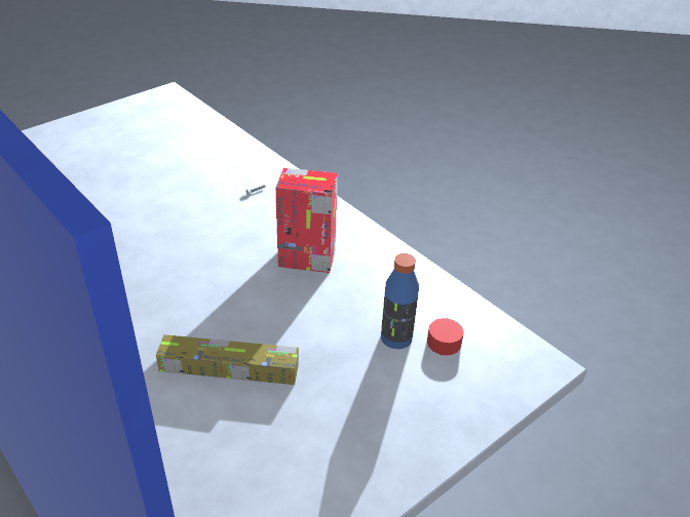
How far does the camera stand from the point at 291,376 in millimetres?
1046

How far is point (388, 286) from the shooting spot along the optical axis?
41.63 inches

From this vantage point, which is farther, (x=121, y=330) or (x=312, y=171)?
(x=312, y=171)

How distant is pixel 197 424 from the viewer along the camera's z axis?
998mm

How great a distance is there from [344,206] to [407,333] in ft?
1.248

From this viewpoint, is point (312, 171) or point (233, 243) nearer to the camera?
point (312, 171)

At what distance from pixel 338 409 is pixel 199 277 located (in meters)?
0.363

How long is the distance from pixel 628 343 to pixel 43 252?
221.3cm

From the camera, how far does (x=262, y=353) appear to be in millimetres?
1054

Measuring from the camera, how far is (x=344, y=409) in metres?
1.027

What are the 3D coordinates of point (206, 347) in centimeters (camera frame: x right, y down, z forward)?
(-20.3, 13.0, 106.0)

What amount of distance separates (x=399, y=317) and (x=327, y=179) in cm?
26.3

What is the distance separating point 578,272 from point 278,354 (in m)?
1.803

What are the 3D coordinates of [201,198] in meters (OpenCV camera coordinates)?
(-0.280, -0.117, 1.409)

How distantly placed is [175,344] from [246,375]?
11.7 centimetres

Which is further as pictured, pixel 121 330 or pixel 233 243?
pixel 233 243

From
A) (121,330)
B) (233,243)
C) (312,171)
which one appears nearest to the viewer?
(121,330)

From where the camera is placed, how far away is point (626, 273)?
260.5 centimetres

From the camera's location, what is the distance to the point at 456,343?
3.610ft

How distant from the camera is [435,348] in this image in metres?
1.111

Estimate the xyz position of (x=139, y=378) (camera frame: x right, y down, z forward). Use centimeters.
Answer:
(-12.6, 7.3, 44.1)

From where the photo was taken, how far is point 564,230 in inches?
109.75

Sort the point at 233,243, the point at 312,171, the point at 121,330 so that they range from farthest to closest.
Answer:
the point at 233,243, the point at 312,171, the point at 121,330
